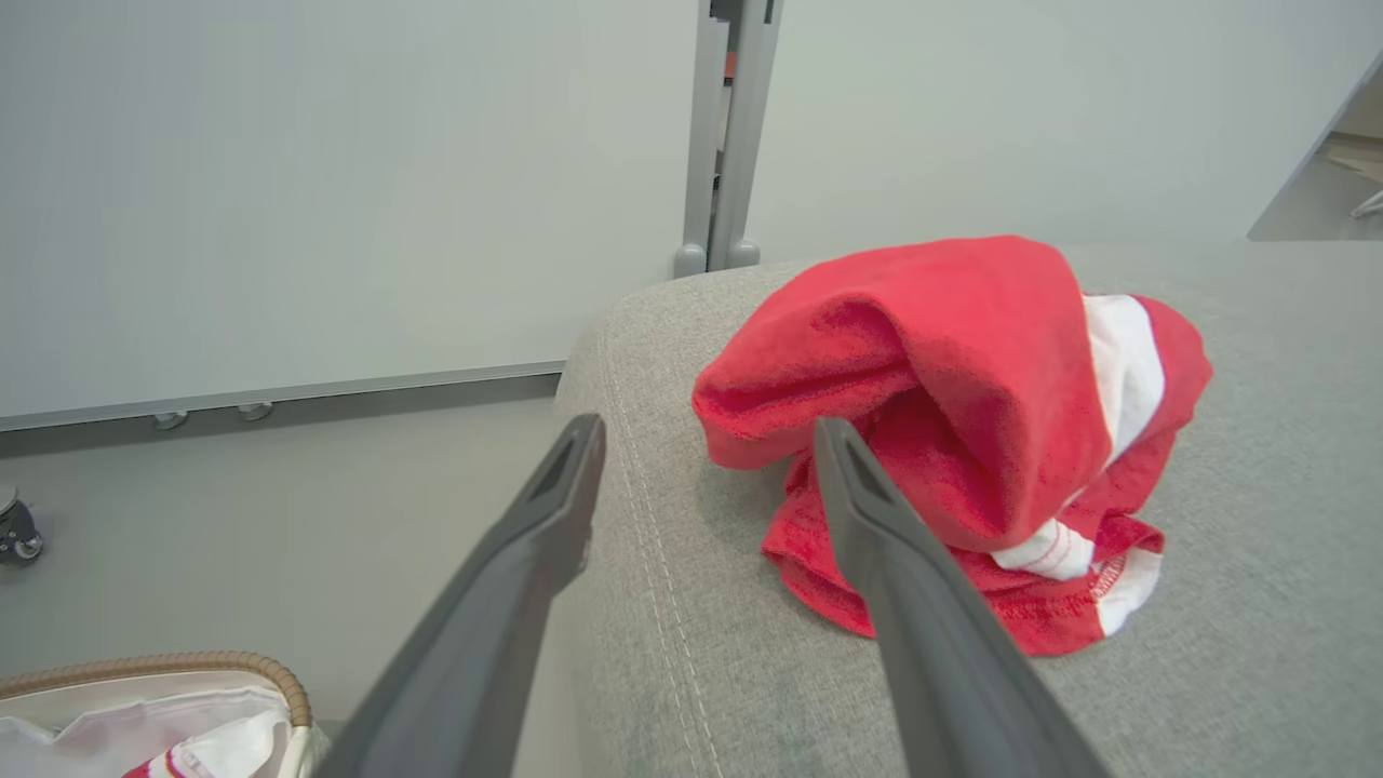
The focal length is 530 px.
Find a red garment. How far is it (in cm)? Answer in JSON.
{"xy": [1016, 387], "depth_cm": 12.2}
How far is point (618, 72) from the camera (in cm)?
50.0
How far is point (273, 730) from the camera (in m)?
0.292
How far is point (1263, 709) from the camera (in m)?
0.157
